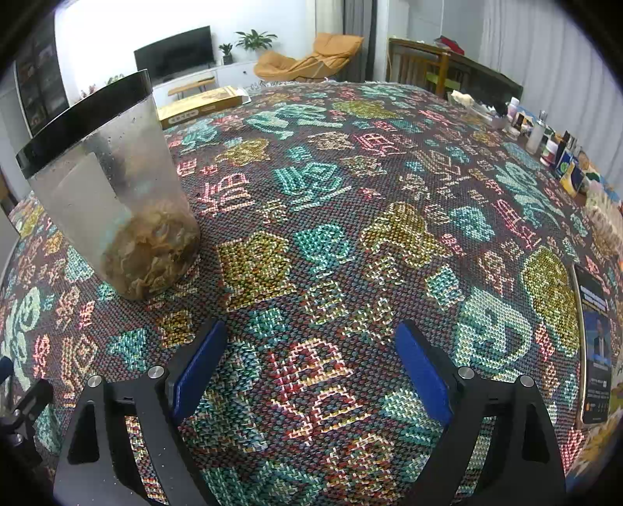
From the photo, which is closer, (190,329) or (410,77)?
(190,329)

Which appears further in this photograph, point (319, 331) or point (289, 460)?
point (319, 331)

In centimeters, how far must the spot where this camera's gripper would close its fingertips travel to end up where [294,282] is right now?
2.5

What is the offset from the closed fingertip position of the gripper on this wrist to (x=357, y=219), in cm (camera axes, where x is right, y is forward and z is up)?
(3.2, 2.8, 6.2)

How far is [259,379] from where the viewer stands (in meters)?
0.10

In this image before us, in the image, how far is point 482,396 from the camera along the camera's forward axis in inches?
2.05

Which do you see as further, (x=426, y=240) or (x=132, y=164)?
(x=426, y=240)

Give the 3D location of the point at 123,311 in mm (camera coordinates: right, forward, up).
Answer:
(-118, 118, -34)

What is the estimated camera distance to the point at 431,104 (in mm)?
368

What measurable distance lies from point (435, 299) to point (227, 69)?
2675 mm

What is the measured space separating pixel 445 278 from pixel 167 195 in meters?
0.17

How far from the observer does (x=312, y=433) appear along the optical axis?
84mm

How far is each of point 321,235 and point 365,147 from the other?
0.451 feet

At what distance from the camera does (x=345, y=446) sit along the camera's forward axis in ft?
0.26

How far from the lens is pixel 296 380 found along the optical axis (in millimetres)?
100

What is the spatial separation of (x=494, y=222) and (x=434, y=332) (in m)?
0.13

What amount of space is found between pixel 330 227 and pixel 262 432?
124mm

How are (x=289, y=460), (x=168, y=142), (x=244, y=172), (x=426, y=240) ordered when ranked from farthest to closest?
1. (x=168, y=142)
2. (x=244, y=172)
3. (x=426, y=240)
4. (x=289, y=460)

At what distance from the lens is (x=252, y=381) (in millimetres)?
99

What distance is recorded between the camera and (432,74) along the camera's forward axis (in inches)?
50.52

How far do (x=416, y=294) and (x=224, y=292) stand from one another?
0.11 metres

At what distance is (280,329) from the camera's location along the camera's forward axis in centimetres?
11.6

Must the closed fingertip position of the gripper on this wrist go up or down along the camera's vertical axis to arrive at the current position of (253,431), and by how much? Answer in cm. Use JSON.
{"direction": "down", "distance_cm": 4.0}

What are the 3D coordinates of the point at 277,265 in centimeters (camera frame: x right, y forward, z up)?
(-1.7, 13.8, -0.4)

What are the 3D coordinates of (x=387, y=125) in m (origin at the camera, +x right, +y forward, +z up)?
(0.105, 0.273, 0.177)

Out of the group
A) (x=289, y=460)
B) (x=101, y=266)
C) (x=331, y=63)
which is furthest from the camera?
(x=331, y=63)

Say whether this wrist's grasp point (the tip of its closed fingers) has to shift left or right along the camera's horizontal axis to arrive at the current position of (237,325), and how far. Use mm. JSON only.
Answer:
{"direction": "left", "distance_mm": 37}
